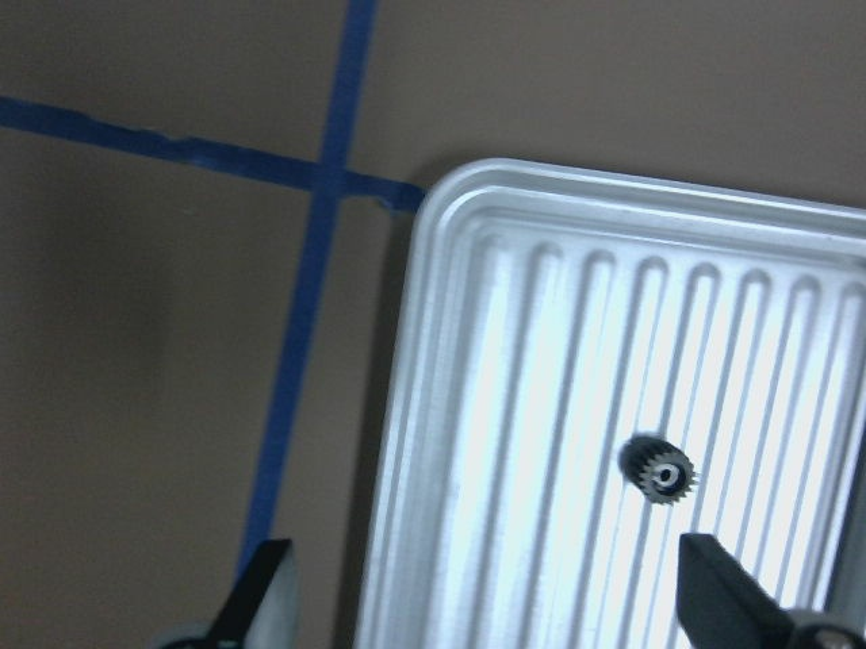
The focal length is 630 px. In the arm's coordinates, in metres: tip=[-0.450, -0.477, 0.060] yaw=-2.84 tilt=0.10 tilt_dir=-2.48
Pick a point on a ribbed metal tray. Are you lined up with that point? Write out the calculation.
Ribbed metal tray: pixel (514, 404)
Going straight down, the gripper lands at: (454, 480)
Error right in the picture ≈ 0.022 m
Error up in the picture ≈ 0.027 m
Picture right, in the arm's axes = (cos(yaw), sin(yaw)) = (cos(-2.84), sin(-2.84)) = (-0.955, -0.297)
Picture up, in the arm's axes = (-sin(yaw), cos(yaw)) = (0.297, -0.955)
Move = error right * picture right + error up * picture up = 0.022 * (-0.955, -0.297) + 0.027 * (0.297, -0.955) = (-0.013, -0.032) m
Target = tip + move = (-0.450, -0.477) + (-0.013, -0.032) = (-0.463, -0.509) m
Length of the move = sqrt((-0.013)^2 + (-0.032)^2) = 0.035 m
Lined up (within 0.02 m)? 0.035 >= 0.02, so no
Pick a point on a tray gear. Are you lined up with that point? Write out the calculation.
Tray gear: pixel (662, 473)
Going straight down, the gripper lands at: (454, 480)
Error right in the picture ≈ 0.077 m
Error up in the picture ≈ -0.002 m
Picture right, in the arm's axes = (cos(yaw), sin(yaw)) = (cos(-2.84), sin(-2.84)) = (-0.955, -0.297)
Picture up, in the arm's axes = (-sin(yaw), cos(yaw)) = (0.297, -0.955)
Move = error right * picture right + error up * picture up = 0.077 * (-0.955, -0.297) + (-0.002) * (0.297, -0.955) = (-0.074, -0.021) m
Target = tip + move = (-0.450, -0.477) + (-0.074, -0.021) = (-0.524, -0.498) m
Length of the move = sqrt((-0.074)^2 + (-0.021)^2) = 0.077 m
Lined up (within 0.02 m)? 0.077 >= 0.02, so no
